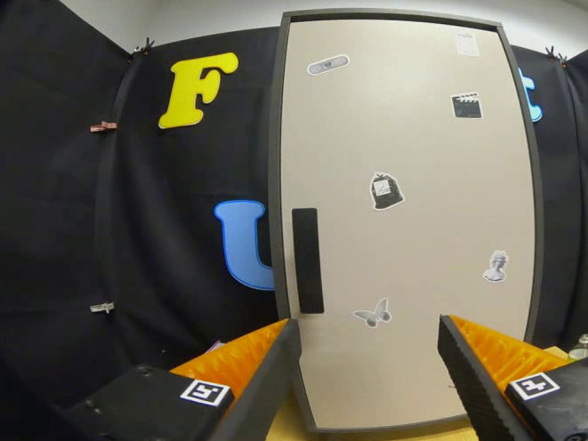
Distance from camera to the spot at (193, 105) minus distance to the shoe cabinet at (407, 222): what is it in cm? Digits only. 51.1
